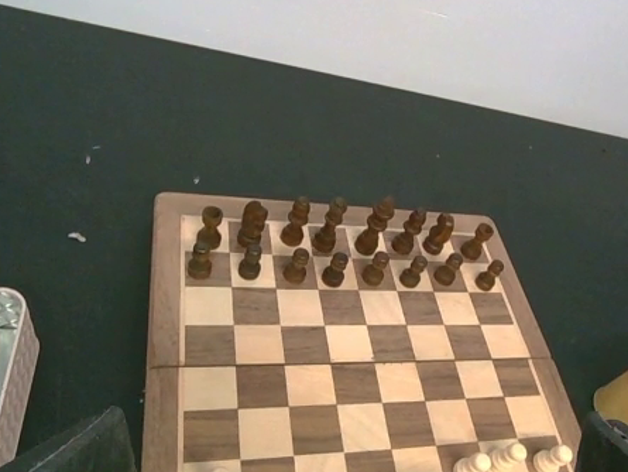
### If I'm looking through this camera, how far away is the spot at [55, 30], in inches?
21.9 inches

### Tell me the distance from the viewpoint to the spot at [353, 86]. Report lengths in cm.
61.7 centimeters

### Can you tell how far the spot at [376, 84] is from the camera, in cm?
63.0 centimeters

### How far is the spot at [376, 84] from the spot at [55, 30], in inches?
13.0 inches

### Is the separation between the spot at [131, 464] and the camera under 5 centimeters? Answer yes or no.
no

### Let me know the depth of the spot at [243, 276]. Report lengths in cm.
38.5 centimeters

